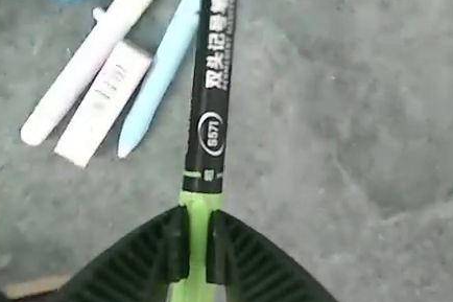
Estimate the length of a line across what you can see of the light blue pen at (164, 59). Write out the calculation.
Physical span ~ 1.1 cm
Opposite edges: (155, 55), (179, 66)
Apparent span = sqrt((179 - 155)**2 + (66 - 55)**2) = 26 px
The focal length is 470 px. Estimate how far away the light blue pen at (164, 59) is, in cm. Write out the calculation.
Distance from the camera = focal length * physical span / apparent span = 470 * 1.1 / 26 = 19.9 cm
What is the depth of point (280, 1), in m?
0.208
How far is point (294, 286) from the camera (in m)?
0.101
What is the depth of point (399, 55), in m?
0.218
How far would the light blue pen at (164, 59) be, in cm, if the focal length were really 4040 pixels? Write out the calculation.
Distance from the camera = focal length * physical span / apparent span = 4040 * 1.1 / 26 = 170.9 cm
